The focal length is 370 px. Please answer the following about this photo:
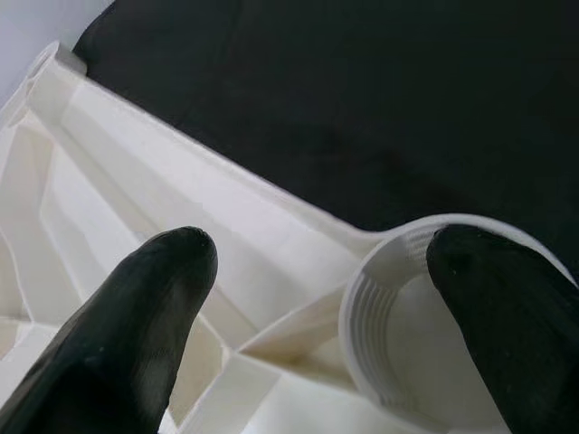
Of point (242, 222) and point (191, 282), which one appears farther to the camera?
point (242, 222)

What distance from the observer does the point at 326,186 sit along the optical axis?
17.7 cm

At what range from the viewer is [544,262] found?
70mm

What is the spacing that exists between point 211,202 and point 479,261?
0.161 meters

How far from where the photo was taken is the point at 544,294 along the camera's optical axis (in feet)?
0.206

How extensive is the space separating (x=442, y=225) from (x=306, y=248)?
7.7 centimetres

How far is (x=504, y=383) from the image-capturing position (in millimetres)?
72

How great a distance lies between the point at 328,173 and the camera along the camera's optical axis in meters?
0.179

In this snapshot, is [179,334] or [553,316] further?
[179,334]

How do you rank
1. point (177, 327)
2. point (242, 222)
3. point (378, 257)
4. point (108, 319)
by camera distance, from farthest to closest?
point (242, 222) → point (378, 257) → point (177, 327) → point (108, 319)

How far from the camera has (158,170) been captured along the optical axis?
24.5 cm

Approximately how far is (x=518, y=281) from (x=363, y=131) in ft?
0.401

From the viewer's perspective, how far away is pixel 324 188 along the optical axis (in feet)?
0.581

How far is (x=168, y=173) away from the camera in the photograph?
0.779 ft

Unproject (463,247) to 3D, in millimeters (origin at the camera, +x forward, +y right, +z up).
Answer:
(81, 37, -7)

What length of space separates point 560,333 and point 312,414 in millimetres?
96

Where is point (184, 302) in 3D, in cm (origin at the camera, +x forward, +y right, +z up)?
(7.9, -2.4, -1.9)

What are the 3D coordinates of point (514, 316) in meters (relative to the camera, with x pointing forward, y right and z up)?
(0.067, 0.040, -0.018)

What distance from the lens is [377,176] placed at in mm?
165

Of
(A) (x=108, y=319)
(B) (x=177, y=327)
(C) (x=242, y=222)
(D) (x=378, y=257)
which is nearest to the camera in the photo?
(A) (x=108, y=319)

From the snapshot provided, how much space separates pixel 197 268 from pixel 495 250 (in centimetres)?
6.4

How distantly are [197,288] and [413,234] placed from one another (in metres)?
0.059
